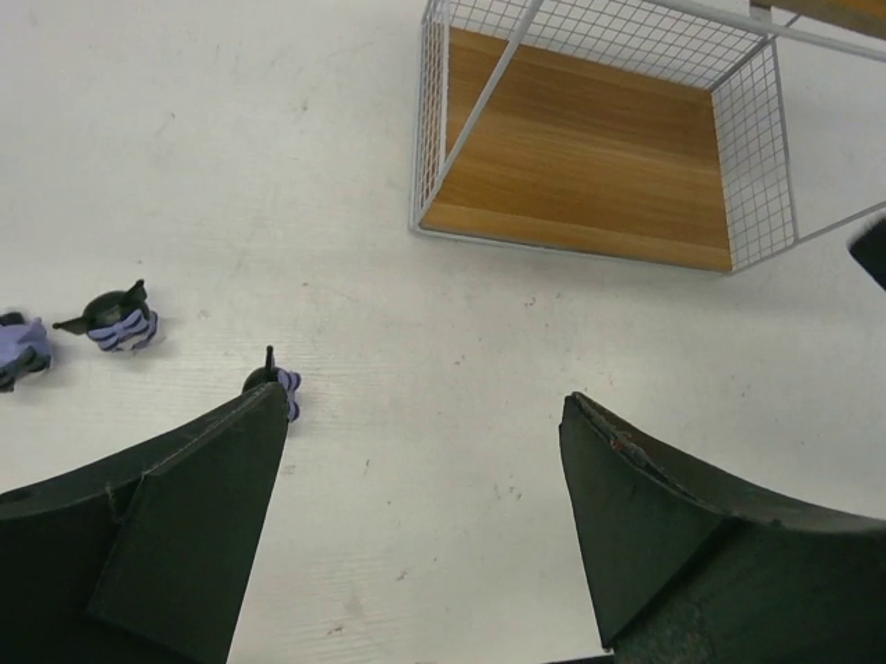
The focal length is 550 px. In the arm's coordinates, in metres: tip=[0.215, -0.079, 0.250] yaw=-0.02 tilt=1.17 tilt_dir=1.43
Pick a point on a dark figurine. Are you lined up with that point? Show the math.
Dark figurine: at (25, 353)
Spot straight below the gripper: (338, 449)
Offset right in the picture ≈ -0.180 m
Offset up in the picture ≈ 0.043 m
Picture right, in the arm's axes = (cos(yaw), sin(yaw)) = (cos(-0.02), sin(-0.02)) = (1.000, -0.020)
Picture up, in the arm's axes = (-sin(yaw), cos(yaw)) = (0.020, 1.000)
Move = offset right * picture right + offset up * picture up = -0.180 * (1.000, -0.020) + 0.043 * (0.020, 1.000) = (-0.179, 0.047) m
Goal = tip + move = (0.215, -0.079) + (-0.179, 0.047) = (0.036, -0.032) m
Distance to move = sqrt((-0.179)^2 + 0.047^2) = 0.185 m
Lined up (within 0.02 m)? 0.185 >= 0.02, so no
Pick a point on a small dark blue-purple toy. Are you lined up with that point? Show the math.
Small dark blue-purple toy: at (118, 321)
Spot straight below the gripper: (338, 449)
Offset right in the picture ≈ -0.134 m
Offset up in the picture ≈ 0.064 m
Picture right, in the arm's axes = (cos(yaw), sin(yaw)) = (cos(-0.02), sin(-0.02)) = (1.000, -0.020)
Picture up, in the arm's axes = (-sin(yaw), cos(yaw)) = (0.020, 1.000)
Move = offset right * picture right + offset up * picture up = -0.134 * (1.000, -0.020) + 0.064 * (0.020, 1.000) = (-0.133, 0.067) m
Goal = tip + move = (0.215, -0.079) + (-0.133, 0.067) = (0.082, -0.012) m
Distance to move = sqrt((-0.133)^2 + 0.067^2) = 0.149 m
Lined up (within 0.02 m)? 0.149 >= 0.02, so no
